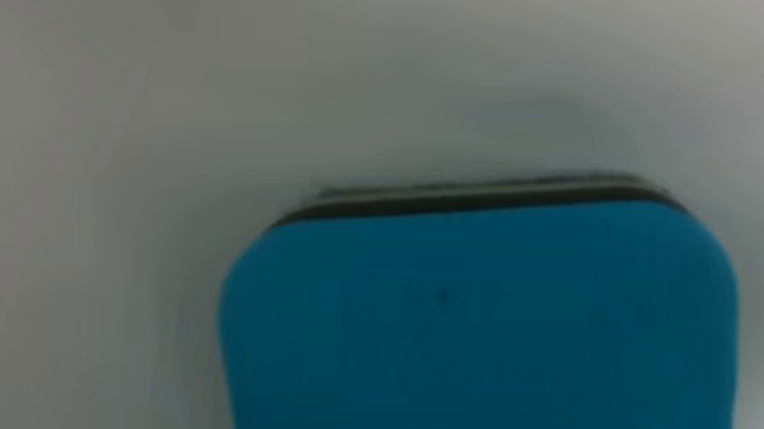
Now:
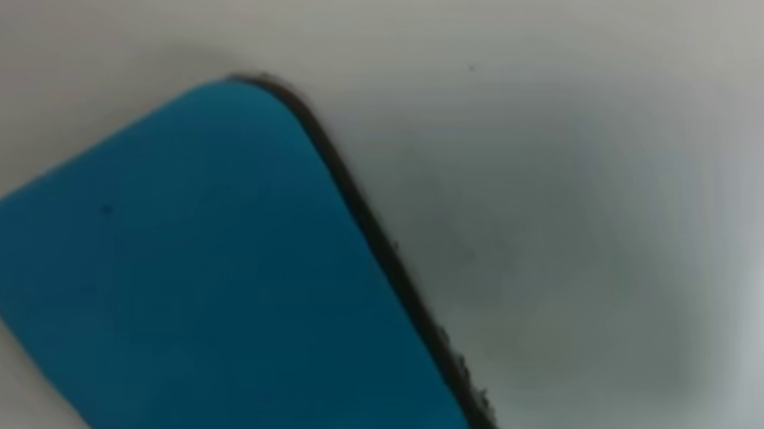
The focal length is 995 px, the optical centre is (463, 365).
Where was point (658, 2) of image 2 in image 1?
out of view
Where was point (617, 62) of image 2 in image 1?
out of view
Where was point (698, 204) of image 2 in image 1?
out of view
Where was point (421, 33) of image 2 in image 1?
out of view
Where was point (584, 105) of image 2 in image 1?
out of view
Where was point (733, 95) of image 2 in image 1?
out of view
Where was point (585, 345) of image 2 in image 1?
out of view
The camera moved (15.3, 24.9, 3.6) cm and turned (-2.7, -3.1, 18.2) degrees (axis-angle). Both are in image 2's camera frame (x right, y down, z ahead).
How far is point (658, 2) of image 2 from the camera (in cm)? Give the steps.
Same point in image 1: out of view, so can't triangulate
Depth ≈ 14.7 cm
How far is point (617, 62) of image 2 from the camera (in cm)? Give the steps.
Same point in image 1: out of view, so can't triangulate
Depth ≈ 15.0 cm
